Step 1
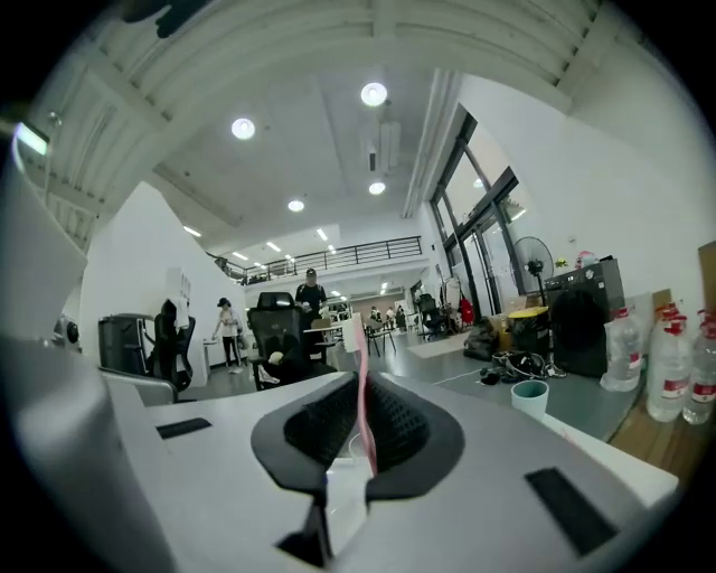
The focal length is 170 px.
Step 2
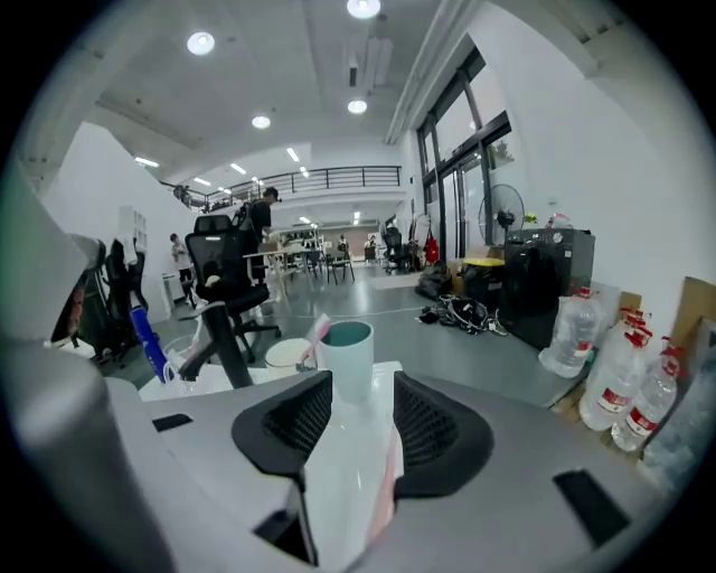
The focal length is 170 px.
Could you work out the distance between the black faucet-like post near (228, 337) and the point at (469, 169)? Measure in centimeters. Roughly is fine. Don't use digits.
four hundred sixteen centimetres
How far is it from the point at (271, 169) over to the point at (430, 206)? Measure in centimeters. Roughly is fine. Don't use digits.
six hundred fifteen centimetres
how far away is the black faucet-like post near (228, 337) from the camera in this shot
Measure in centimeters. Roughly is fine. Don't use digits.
twenty-four centimetres
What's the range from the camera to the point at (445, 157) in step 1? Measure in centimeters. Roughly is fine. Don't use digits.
three hundred sixty-five centimetres
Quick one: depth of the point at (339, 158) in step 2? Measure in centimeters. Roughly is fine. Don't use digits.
five hundred twenty-two centimetres
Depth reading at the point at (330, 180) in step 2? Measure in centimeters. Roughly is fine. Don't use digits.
five hundred forty centimetres
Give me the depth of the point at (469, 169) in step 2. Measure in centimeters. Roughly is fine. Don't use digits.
two hundred sixty-three centimetres
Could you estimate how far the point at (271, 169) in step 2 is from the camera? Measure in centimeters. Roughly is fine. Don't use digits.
five hundred forty centimetres
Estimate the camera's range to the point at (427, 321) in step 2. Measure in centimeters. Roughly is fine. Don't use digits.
one hundred fifty-seven centimetres
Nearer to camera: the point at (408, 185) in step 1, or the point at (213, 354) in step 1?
the point at (213, 354) in step 1
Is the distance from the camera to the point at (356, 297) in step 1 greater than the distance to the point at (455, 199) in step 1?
yes
